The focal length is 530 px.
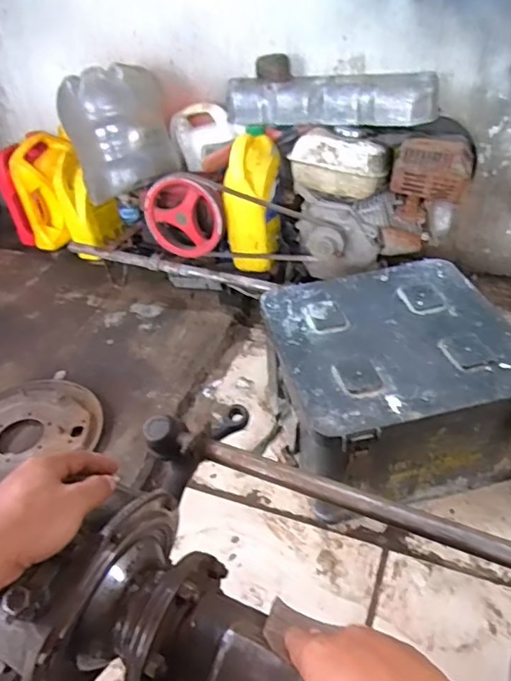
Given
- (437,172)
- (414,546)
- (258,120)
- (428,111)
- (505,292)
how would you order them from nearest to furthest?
(414,546), (437,172), (428,111), (258,120), (505,292)

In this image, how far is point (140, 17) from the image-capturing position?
1.127 m

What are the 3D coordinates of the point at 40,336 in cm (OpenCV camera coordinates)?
(-49.2, -0.8, 120.6)

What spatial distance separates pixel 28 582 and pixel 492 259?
1.217 meters

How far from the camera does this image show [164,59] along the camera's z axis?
1.171 metres

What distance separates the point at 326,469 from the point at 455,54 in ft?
2.724

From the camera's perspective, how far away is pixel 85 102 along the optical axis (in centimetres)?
107.6

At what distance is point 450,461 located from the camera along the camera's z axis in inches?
31.76

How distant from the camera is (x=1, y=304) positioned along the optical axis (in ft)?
4.115

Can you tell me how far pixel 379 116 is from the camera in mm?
1030

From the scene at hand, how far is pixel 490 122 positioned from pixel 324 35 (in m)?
0.379

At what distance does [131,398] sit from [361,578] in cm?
54.1

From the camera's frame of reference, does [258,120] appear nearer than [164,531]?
No

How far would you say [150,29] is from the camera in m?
1.135

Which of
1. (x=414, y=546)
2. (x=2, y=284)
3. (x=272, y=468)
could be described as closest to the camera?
(x=272, y=468)

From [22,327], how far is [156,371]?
0.407 m

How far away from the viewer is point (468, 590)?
744mm

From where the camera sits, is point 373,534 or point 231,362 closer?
point 373,534

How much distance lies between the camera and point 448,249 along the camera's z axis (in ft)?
4.295

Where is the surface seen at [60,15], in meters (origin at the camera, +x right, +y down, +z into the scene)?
(-0.430, -0.718, 1.166)

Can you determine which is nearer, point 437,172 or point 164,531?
point 164,531

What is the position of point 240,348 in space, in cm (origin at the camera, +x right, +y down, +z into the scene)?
(-3.3, 1.7, 116.8)

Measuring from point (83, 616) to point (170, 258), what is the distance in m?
0.895
